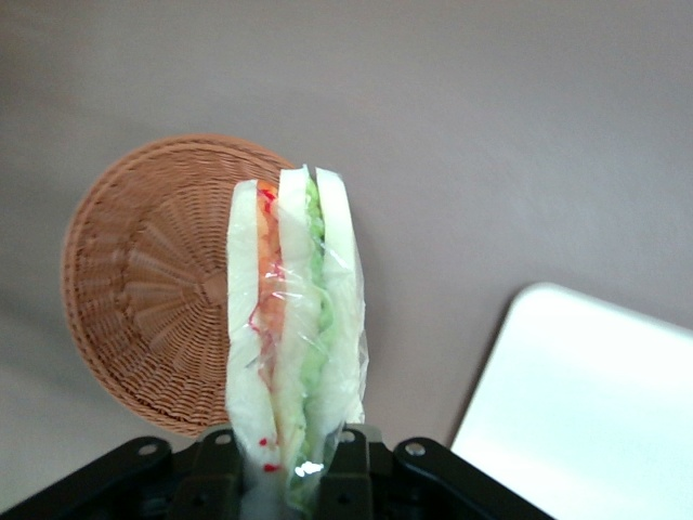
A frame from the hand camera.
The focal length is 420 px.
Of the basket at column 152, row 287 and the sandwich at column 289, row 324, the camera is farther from the basket.
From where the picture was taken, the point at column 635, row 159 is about 15 inches away.
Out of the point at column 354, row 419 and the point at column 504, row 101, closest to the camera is the point at column 354, row 419.
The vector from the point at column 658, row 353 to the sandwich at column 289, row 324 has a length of 17 inches.
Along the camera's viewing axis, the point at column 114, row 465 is 4 inches out.
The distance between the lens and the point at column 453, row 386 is 17 inches.
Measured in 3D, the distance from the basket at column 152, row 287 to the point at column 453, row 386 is 13 inches.
